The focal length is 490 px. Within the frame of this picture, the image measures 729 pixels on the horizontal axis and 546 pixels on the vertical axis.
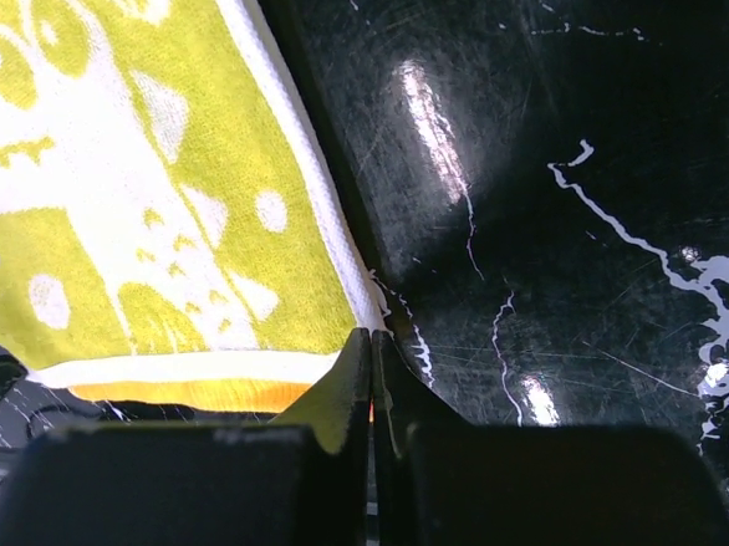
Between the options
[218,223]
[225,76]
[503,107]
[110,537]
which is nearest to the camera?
[110,537]

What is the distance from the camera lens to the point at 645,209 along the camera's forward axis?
0.358 ft

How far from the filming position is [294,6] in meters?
0.12

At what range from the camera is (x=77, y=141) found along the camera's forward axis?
175mm

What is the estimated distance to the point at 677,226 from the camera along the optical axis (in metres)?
0.11

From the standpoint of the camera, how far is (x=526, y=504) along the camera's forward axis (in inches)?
1.21

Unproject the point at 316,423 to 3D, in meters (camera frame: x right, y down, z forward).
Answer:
(-0.008, 0.025, 0.080)

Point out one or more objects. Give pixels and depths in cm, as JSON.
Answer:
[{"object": "towel", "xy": [136, 199], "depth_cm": 17.8}]

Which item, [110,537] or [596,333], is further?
[596,333]

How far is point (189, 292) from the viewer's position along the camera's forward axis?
192mm

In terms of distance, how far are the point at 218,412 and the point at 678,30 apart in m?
0.23

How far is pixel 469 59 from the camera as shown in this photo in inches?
4.33

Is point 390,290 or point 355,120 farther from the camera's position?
point 390,290

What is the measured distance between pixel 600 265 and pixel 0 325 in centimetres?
30.6

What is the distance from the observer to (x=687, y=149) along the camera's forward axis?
0.327ft

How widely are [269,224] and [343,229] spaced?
0.03m

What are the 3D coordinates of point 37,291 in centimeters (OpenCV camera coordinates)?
(-16.3, 0.9, 24.5)

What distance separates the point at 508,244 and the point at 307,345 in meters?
0.08
